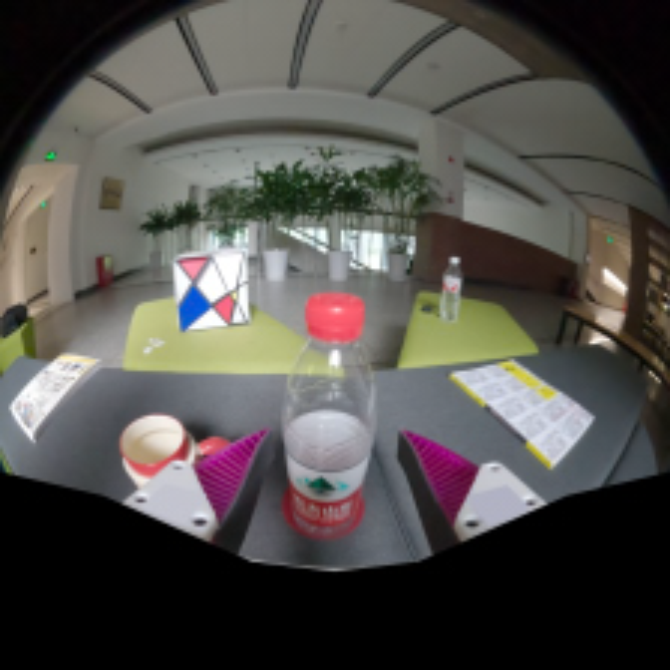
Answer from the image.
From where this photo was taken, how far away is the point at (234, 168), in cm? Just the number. 626.9
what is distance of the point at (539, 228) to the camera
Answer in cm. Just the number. 642.3
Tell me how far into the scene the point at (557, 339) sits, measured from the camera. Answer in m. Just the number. 1.813
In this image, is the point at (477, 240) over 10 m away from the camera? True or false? false
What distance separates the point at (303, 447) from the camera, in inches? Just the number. 5.8
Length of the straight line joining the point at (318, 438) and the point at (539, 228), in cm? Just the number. 1027.3
